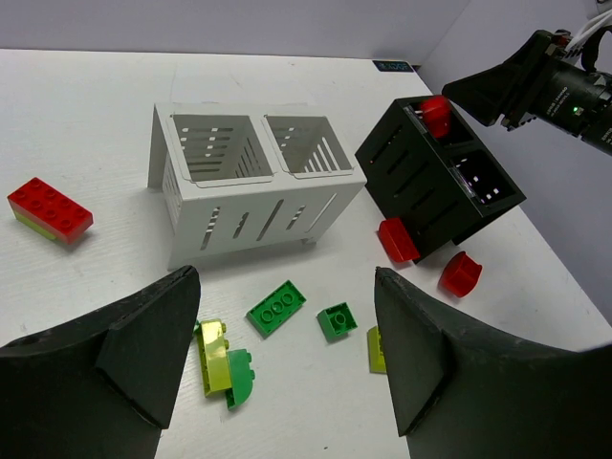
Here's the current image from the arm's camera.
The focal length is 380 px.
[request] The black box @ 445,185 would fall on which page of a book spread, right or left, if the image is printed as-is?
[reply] right
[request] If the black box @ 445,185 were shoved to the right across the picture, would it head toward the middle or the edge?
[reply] the edge
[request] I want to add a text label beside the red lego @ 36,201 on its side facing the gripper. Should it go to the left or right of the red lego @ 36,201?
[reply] right
